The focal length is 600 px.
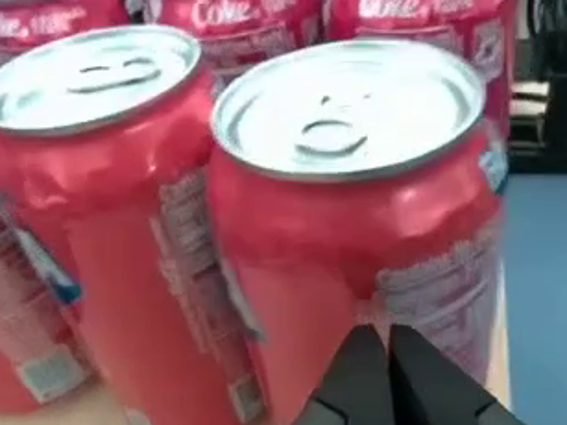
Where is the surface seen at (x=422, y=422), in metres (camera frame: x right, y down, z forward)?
(0.017, 0.026, 0.072)

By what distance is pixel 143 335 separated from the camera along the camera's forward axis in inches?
6.31

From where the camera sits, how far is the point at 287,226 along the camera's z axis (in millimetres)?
110

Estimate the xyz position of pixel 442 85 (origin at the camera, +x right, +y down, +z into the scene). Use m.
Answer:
(0.032, -0.026, 0.122)

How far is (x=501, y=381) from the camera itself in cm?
20.0

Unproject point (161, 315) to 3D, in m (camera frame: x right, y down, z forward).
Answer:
(-0.031, 0.027, 0.156)

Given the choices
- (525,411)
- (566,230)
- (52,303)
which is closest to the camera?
(52,303)

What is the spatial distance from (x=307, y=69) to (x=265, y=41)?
0.231ft

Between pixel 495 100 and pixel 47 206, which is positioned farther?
pixel 495 100

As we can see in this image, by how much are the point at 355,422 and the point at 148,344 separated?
0.348ft

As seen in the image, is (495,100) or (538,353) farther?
(538,353)

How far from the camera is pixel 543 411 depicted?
34.3cm

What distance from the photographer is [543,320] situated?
1.304ft

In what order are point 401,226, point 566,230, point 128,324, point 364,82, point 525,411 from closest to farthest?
point 401,226, point 364,82, point 128,324, point 525,411, point 566,230

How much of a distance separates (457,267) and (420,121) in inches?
1.13

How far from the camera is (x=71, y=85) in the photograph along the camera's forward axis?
0.146 meters

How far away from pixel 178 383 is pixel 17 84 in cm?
9.0

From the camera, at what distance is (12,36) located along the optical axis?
21.2cm

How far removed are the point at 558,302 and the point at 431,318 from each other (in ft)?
1.107

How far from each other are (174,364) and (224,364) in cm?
1.4

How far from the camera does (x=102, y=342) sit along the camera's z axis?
167 mm

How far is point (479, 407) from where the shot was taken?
0.229 ft
